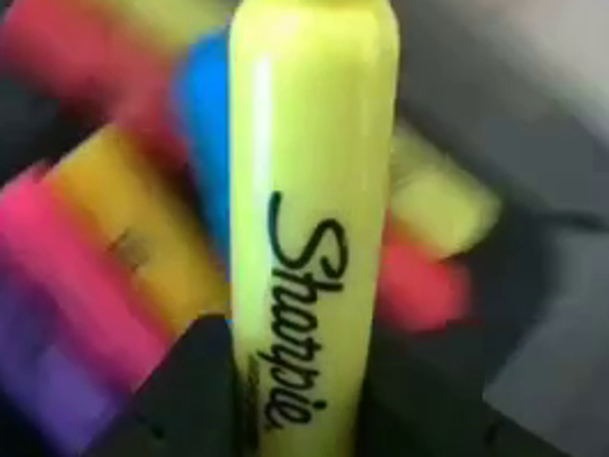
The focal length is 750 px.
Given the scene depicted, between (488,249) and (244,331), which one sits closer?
(244,331)

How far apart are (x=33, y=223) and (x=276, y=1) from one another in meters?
0.096

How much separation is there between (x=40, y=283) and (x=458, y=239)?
0.315 ft

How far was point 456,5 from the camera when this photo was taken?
184 millimetres

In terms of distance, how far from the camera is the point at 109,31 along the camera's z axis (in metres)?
0.153

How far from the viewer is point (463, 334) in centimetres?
20.3

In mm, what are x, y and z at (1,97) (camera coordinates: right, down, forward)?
(-68, -29, 160)

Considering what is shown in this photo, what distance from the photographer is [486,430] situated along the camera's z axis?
7.4cm

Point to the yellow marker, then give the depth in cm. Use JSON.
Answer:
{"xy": [309, 219], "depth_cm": 7.2}

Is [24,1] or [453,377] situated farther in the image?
[453,377]

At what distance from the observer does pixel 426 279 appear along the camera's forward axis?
0.177m

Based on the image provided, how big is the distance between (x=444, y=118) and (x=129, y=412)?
0.134 m

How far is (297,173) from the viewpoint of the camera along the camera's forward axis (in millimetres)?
70

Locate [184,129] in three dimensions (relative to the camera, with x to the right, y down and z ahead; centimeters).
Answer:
(-2.5, -2.1, 15.5)

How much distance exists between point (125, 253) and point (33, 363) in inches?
1.35

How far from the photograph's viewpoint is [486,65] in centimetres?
19.0

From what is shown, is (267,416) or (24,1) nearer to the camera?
(267,416)

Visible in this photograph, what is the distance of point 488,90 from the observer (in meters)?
0.191
